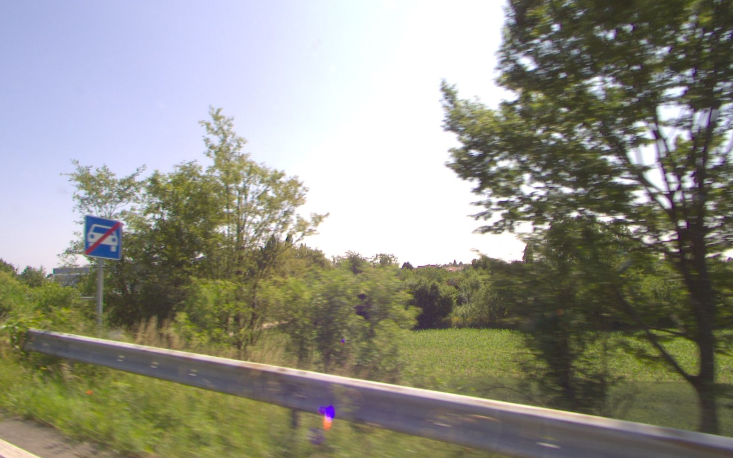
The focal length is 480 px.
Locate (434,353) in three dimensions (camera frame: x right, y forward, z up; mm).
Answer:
(4941, 34808, -8757)

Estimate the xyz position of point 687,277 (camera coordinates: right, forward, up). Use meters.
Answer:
(4.80, 7.28, -0.70)

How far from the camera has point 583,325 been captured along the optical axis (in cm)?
670

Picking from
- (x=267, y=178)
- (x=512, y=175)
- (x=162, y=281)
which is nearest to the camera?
(x=512, y=175)

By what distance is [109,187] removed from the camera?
15669 mm

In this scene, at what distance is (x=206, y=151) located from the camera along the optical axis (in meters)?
12.6

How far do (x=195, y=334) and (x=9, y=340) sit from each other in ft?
11.5

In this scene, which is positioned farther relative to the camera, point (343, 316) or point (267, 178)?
point (267, 178)

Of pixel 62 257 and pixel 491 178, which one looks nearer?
pixel 491 178

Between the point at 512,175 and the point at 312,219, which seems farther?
the point at 312,219

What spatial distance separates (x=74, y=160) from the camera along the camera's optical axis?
49.5ft

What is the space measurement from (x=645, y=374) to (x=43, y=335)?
30132 mm

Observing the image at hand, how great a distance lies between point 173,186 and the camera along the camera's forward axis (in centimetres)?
1367

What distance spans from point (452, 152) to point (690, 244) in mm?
4156

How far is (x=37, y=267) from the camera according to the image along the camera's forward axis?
5735cm

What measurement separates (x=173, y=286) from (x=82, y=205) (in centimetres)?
480

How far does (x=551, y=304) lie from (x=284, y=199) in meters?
7.32

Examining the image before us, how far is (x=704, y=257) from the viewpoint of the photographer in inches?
273

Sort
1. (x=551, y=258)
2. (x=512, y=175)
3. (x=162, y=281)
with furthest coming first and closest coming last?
1. (x=162, y=281)
2. (x=512, y=175)
3. (x=551, y=258)

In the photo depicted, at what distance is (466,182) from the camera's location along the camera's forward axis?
860 centimetres

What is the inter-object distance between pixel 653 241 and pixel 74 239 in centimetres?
1507

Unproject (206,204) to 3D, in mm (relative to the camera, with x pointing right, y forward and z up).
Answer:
(-4547, 13733, 667)

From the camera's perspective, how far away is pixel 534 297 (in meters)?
7.25
